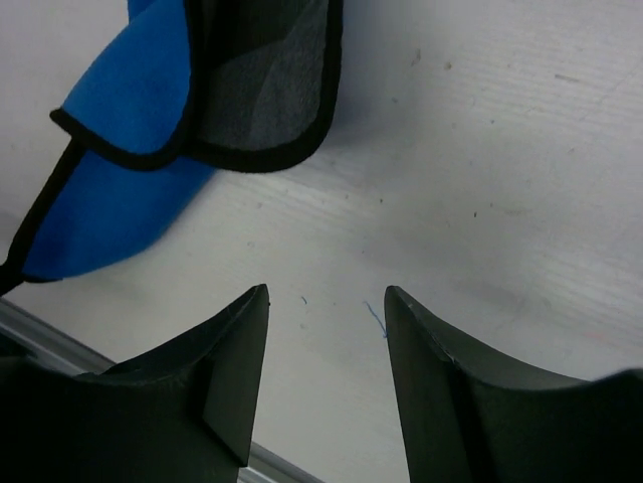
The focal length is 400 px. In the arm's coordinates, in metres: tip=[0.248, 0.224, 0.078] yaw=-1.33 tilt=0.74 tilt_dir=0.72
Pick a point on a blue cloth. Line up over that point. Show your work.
Blue cloth: at (113, 210)
Going straight down, the gripper lands at: (377, 253)
Error right in the image: about -0.159 m
Error up in the image: about 0.018 m
Image right, in the arm's axes = (cos(yaw), sin(yaw)) = (cos(-1.33), sin(-1.33)) = (0.238, -0.971)
Image up, in the arm's axes = (-sin(yaw), cos(yaw)) = (0.971, 0.238)
Move = error right * image right + error up * image up = -0.159 * (0.238, -0.971) + 0.018 * (0.971, 0.238) = (-0.020, 0.159) m
Goal = tip + move = (0.248, 0.224) + (-0.020, 0.159) = (0.228, 0.383) m
Length of the move = sqrt((-0.020)^2 + 0.159^2) = 0.160 m
Lined up before moving (within 0.02 m)? 0.160 >= 0.02, so no
